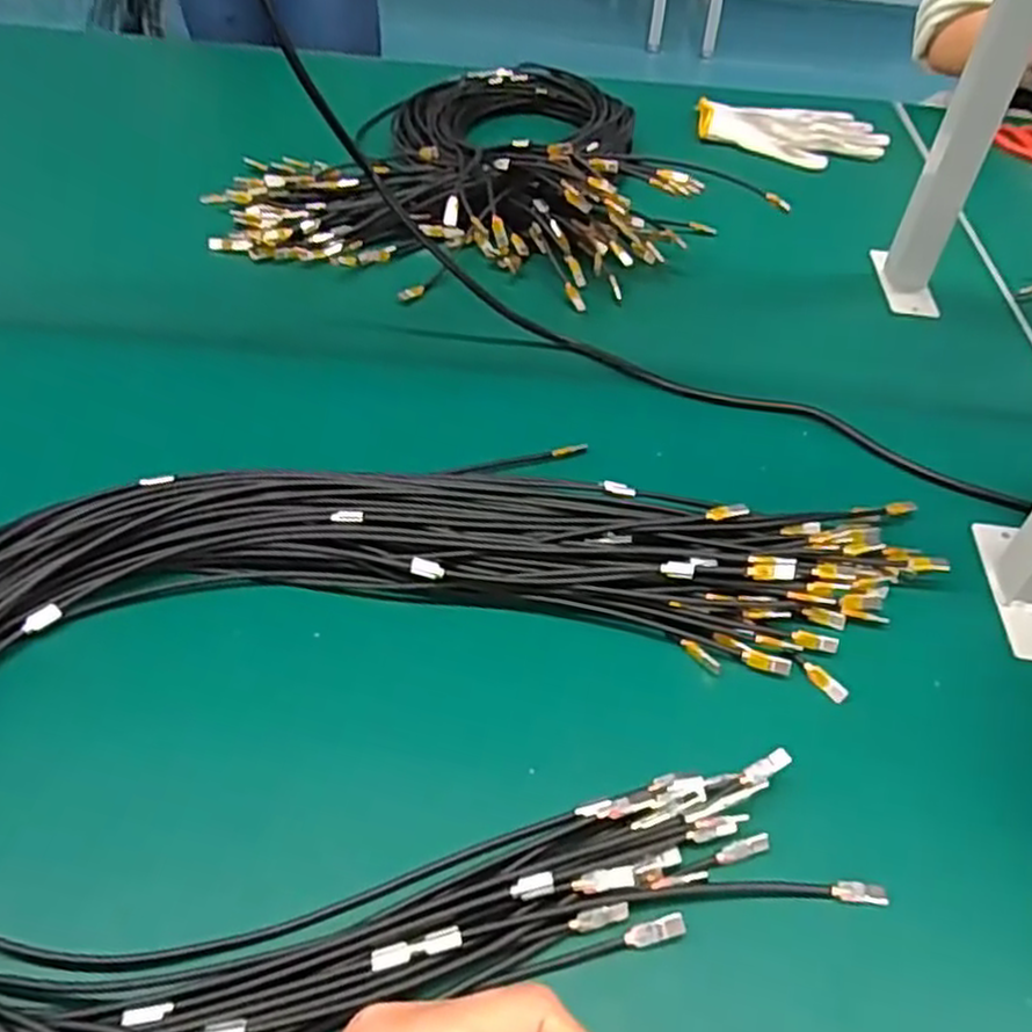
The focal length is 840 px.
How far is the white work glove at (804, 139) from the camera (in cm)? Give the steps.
Endpoints: (696, 128), (887, 148)
Real span: about 20.9 cm
Span in the image = sqrt((887 - 696)^2 + (148 - 128)^2) = 192 px
Distance = focal length * real span / span in the image = 840 * 20.9 / 192 = 91.4 cm
